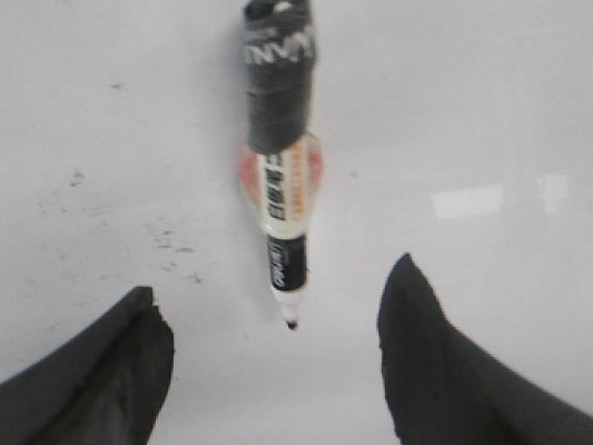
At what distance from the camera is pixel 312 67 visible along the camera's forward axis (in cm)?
14.9

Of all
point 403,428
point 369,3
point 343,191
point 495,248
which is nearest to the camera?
point 403,428

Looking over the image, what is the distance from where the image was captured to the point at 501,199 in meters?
0.22

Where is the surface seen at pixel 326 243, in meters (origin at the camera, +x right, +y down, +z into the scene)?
(0.012, 0.008, 0.226)

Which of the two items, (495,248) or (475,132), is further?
(495,248)

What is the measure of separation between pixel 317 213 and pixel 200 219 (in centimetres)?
4.6

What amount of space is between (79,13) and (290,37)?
6.8cm

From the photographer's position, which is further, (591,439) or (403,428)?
(403,428)

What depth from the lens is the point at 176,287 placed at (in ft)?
0.77

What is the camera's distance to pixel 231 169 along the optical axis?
199mm

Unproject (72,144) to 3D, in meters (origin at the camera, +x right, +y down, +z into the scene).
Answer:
(-0.078, -0.027, 0.187)

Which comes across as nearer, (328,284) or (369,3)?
(369,3)

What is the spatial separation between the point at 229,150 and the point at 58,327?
0.12 metres

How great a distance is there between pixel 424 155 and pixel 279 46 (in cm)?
8.2

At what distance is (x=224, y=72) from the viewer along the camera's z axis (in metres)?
0.17

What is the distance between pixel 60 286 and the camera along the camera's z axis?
230 millimetres

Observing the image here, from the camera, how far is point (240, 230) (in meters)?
0.22

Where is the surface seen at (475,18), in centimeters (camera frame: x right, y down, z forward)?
(5.5, -6.3, 16.8)

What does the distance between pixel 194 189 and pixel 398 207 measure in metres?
0.08

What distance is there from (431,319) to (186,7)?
116mm

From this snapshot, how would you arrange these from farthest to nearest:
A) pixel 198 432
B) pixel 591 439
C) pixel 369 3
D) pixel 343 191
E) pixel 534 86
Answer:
1. pixel 198 432
2. pixel 343 191
3. pixel 534 86
4. pixel 369 3
5. pixel 591 439

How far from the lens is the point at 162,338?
117 mm

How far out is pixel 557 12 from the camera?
0.17m
